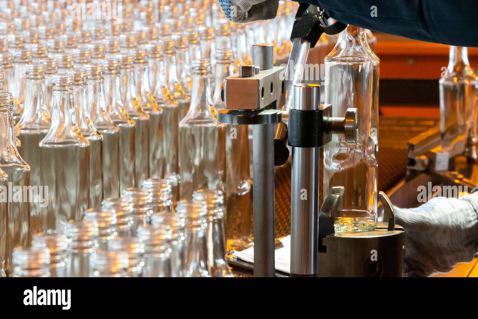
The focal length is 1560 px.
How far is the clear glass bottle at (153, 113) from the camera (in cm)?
251.0
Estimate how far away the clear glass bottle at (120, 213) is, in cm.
217.2
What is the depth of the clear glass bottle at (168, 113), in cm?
256.2
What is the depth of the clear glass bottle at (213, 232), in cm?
230.9
